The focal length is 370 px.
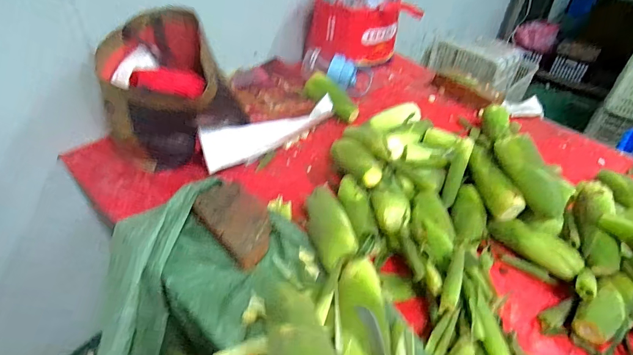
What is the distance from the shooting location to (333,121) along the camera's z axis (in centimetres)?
106.9

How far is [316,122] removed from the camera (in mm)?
999

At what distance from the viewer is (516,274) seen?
739 millimetres

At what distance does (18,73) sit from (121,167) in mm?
267

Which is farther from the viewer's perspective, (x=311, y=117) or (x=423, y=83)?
(x=423, y=83)

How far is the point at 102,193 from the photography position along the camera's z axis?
0.79 meters

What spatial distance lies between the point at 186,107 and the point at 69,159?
41.8 cm

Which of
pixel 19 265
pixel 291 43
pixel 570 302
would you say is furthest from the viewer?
pixel 291 43

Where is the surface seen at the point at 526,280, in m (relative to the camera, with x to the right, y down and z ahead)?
(0.418, 0.205, 0.730)

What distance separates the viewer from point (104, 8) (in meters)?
0.79

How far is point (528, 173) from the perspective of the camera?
74.4 cm

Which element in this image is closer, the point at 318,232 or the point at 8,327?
the point at 318,232

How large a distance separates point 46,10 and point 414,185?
0.84 m

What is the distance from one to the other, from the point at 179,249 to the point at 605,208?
83.7 cm

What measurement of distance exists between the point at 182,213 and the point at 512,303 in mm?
651

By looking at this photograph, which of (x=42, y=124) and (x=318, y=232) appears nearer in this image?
(x=318, y=232)

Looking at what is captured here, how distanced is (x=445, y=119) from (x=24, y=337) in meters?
1.44

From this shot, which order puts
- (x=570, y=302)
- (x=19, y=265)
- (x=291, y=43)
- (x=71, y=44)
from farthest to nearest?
(x=291, y=43) → (x=19, y=265) → (x=71, y=44) → (x=570, y=302)

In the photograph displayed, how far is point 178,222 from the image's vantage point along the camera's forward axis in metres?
0.70

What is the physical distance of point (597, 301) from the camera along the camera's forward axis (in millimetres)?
645

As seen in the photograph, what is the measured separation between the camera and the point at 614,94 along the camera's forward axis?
2271 millimetres

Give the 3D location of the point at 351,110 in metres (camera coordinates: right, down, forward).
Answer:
(0.100, -0.193, 1.057)

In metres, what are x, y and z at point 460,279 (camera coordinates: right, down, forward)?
(0.240, 0.171, 0.613)
